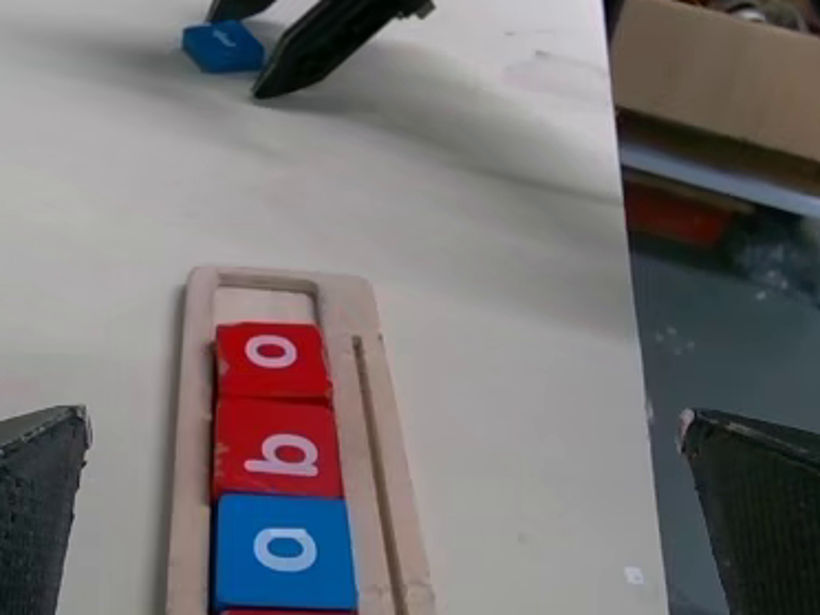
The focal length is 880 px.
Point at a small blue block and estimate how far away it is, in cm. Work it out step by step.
Position in the image: (225, 47)
Edge pixels: (184, 46), (263, 46)
Size in the image = 263 − 184 = 79 px
Real size ≈ 3.8 cm
Depth = focal length × real size / size in the image = 880 × 3.8 / 79 = 42.3 cm
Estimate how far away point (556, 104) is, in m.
0.458
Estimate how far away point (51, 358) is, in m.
0.259
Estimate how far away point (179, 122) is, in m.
0.377
